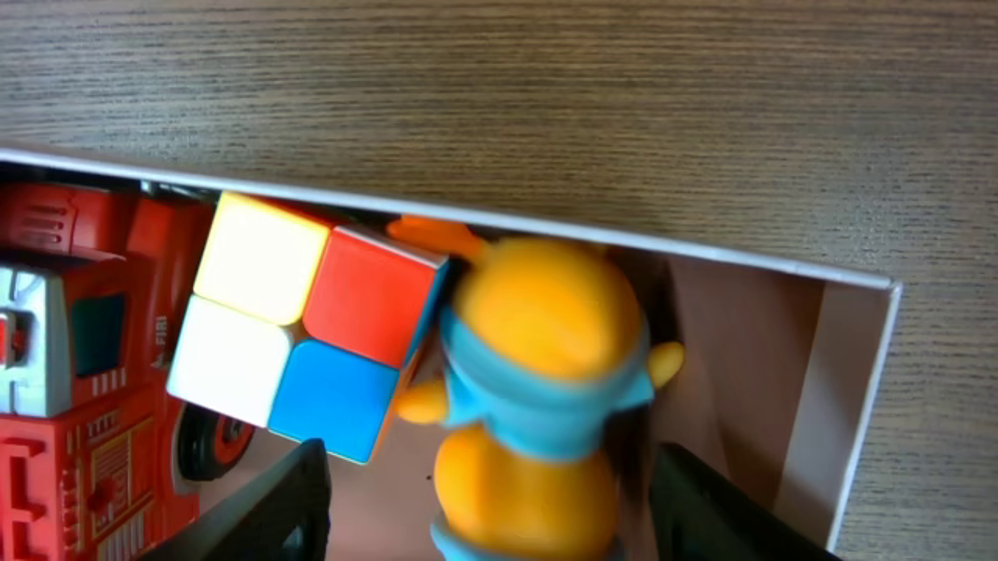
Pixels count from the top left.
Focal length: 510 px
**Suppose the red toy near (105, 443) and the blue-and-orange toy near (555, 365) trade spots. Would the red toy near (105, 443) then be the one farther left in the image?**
no

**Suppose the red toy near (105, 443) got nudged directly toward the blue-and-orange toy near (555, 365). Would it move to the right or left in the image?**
right

